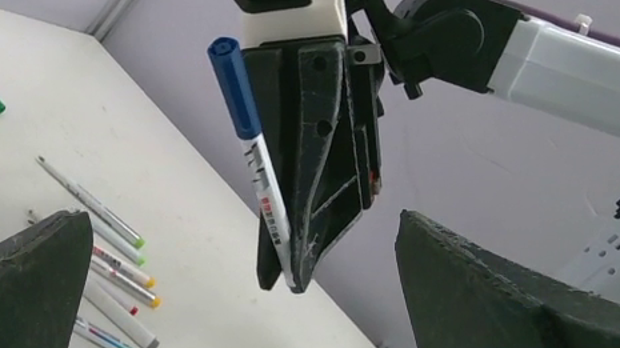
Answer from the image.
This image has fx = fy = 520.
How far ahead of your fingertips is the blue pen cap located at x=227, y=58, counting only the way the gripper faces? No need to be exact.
0.07m

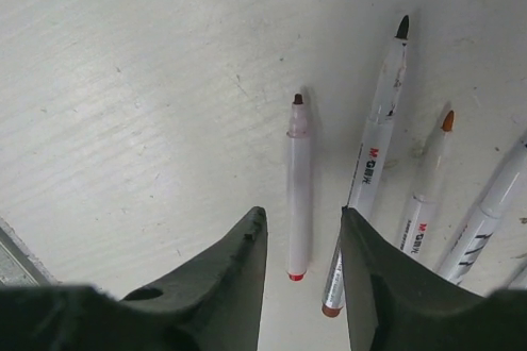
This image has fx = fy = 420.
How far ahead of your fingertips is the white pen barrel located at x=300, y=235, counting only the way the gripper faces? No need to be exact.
0.01m

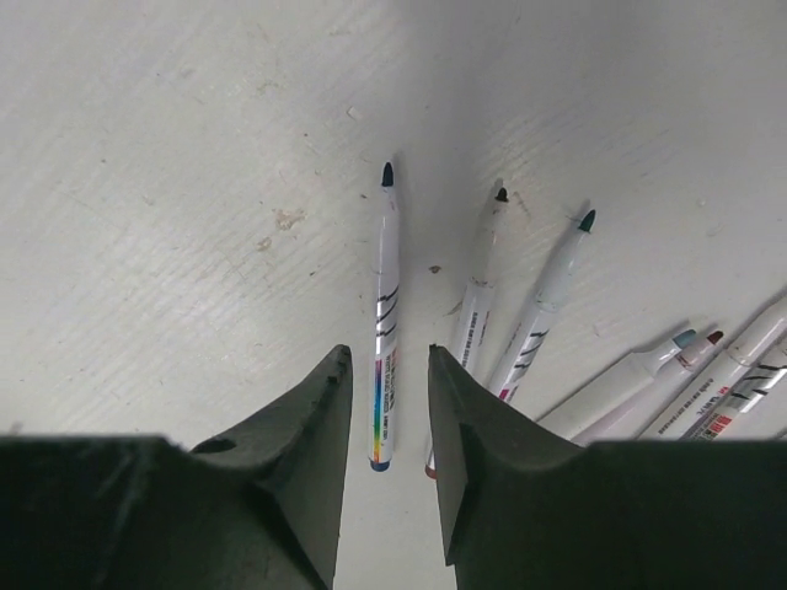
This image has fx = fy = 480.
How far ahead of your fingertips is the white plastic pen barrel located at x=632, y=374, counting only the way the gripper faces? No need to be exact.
0.01m

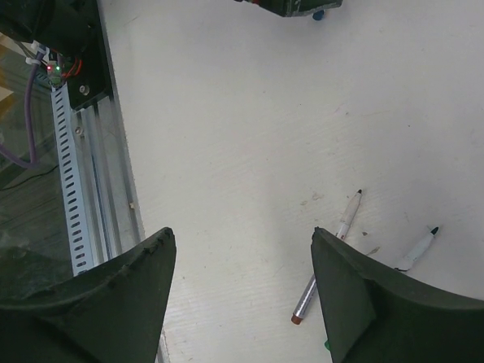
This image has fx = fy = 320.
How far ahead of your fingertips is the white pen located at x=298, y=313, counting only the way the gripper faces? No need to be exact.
0.02m

